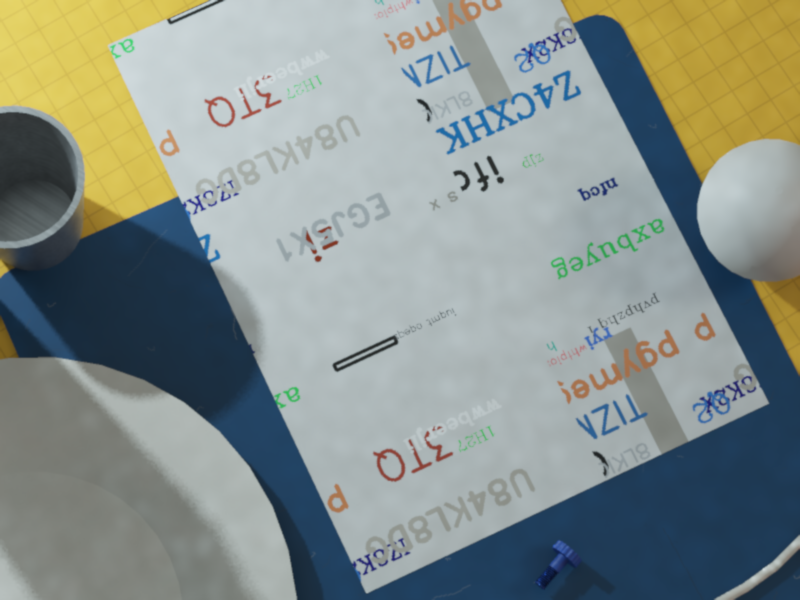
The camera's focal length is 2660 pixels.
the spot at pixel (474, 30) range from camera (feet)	4.3
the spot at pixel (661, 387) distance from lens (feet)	4.1
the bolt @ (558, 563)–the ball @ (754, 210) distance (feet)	0.6
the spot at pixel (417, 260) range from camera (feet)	4.2
